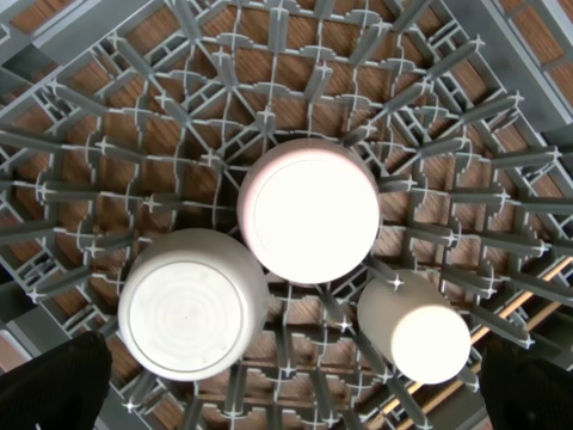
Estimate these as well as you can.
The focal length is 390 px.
is there a small dish here
Answer:
yes
Is the gap between the camera and the pale grey bowl at pixel (192,303) smaller than 18 centimetres? (Use skip if it's out of view.)
Answer:
no
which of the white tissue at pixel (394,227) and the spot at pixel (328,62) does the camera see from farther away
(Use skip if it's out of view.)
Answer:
skip
Tell me the distance from the viewpoint to the spot at pixel (357,38). (Unit: cm) A rough figure will do. Say it as you would aloud.
Answer:
thirty-six centimetres
